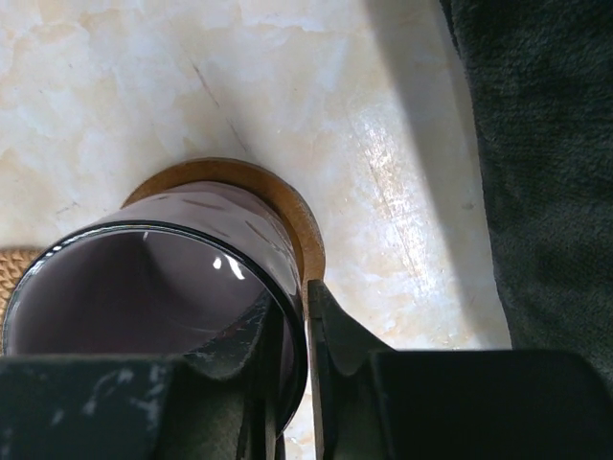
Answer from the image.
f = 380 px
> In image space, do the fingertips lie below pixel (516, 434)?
No.
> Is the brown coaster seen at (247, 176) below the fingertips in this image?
No.
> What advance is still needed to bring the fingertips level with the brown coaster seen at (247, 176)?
Approximately 5.5cm.
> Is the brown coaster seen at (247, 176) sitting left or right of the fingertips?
Left.
